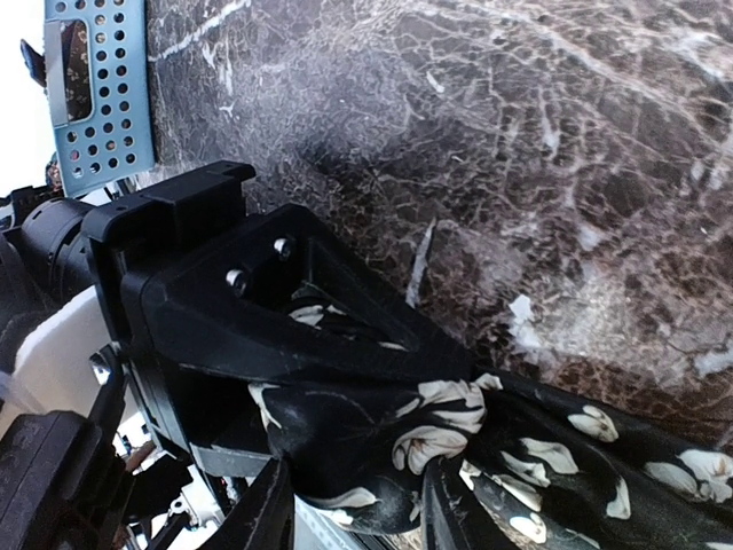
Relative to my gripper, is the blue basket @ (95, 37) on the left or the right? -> The side of the gripper that the blue basket @ (95, 37) is on is the left.
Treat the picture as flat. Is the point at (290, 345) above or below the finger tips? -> The point at (290, 345) appears above the finger tips in the picture.
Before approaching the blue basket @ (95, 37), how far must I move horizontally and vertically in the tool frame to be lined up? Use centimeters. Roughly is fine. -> To line the gripper up with the blue basket @ (95, 37) in its own frame, it should move 20 cm left and 16 cm up.
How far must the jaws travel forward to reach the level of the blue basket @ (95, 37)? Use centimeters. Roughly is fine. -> In the gripper's forward direction, the gap from the tips to the blue basket @ (95, 37) measures 21 cm.
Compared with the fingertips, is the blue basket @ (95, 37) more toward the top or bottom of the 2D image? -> The blue basket @ (95, 37) is closer to the top edge than the fingertips.
